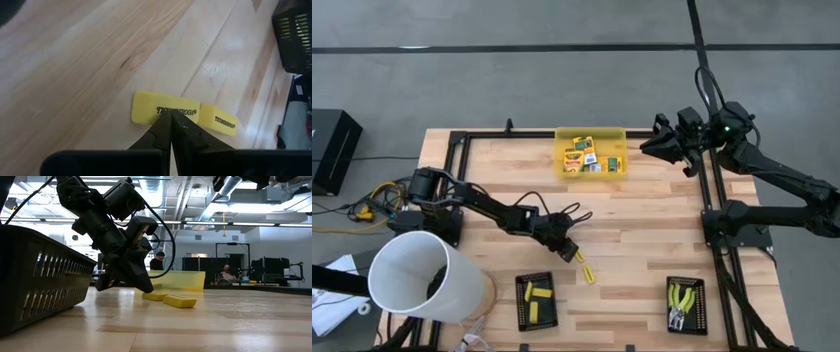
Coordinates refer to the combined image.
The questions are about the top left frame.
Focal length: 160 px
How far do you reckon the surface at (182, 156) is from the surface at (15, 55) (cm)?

Close to 8.8 cm.

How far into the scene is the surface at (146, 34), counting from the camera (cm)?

I'd say 11.2 cm.

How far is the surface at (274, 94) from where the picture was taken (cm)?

Estimated at 29.7 cm.

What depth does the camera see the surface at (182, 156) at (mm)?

Maybe 75 mm.

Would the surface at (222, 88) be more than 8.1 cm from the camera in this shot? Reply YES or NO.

YES

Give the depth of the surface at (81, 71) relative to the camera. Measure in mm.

Roughly 85 mm.

